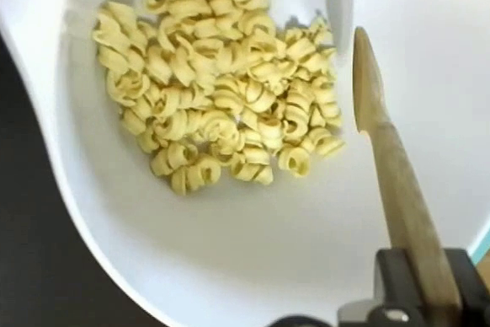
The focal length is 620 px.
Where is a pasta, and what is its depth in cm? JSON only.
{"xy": [219, 78], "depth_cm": 42.9}
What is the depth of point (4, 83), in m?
0.367
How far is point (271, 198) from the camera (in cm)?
44.0
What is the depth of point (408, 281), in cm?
15.2
